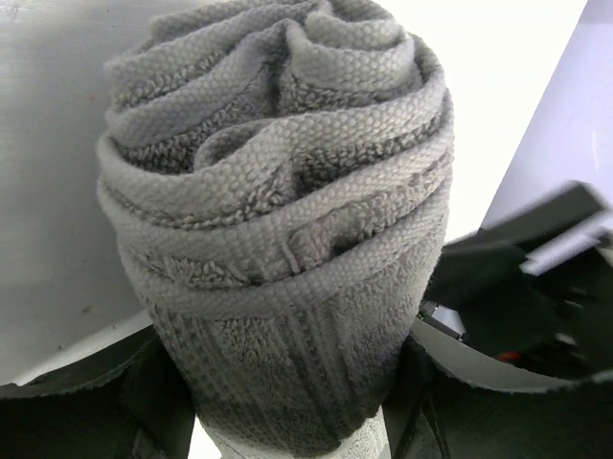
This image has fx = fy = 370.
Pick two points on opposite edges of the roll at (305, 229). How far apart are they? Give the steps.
True size ≈ 6.6 cm
Edges: (114, 229), (445, 229)
Size in pixels = 445 - 114 = 331 px
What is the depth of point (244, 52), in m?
0.069
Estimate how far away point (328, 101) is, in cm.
6.6
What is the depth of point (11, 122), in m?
0.087
